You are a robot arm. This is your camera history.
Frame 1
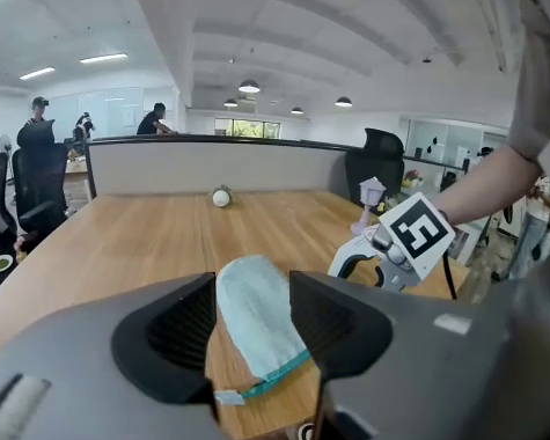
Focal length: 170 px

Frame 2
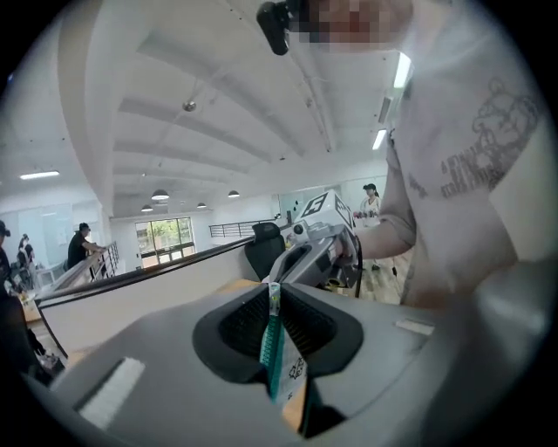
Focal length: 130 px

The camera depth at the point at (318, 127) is 114.1in.
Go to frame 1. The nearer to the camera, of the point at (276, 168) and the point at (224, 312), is the point at (224, 312).
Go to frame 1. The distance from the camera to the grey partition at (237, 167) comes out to 31.4in.
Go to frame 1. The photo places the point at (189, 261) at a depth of 14.8in.
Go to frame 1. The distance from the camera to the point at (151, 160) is 24.5in.
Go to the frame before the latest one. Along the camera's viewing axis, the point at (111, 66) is 93.2in out.
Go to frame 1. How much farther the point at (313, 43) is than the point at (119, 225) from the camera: 102.6in.
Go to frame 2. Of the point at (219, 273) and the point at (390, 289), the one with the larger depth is the point at (390, 289).
